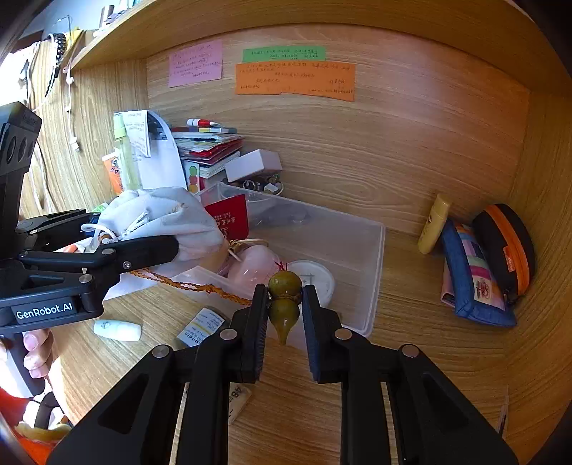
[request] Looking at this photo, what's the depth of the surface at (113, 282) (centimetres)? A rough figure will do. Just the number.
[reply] 9
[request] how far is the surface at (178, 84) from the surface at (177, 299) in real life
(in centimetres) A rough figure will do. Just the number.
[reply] 43
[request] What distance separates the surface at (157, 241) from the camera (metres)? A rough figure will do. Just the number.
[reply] 0.12
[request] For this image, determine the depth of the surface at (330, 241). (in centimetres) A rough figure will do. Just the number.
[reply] 30
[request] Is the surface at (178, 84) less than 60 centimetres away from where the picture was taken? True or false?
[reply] true
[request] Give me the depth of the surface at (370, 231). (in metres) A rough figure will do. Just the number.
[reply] 0.26
